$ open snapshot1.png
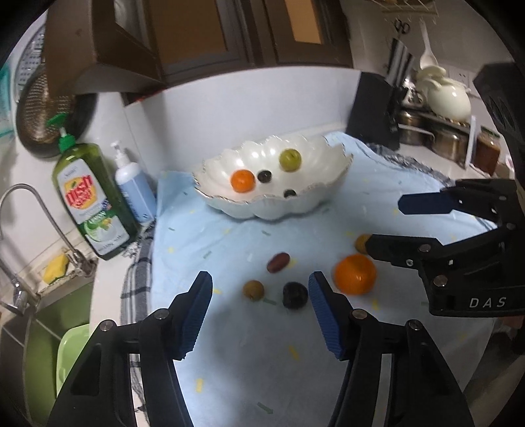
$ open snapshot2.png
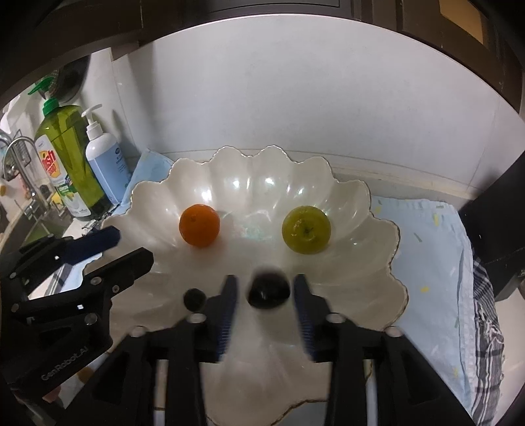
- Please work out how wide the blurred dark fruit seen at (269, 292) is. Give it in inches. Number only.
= 0.9
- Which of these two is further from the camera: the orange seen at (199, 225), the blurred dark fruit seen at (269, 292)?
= orange
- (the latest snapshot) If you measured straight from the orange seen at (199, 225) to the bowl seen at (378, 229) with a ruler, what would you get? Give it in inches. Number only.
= 6.7
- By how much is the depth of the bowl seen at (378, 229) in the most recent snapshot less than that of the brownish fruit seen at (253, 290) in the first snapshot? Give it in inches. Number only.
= 1.8
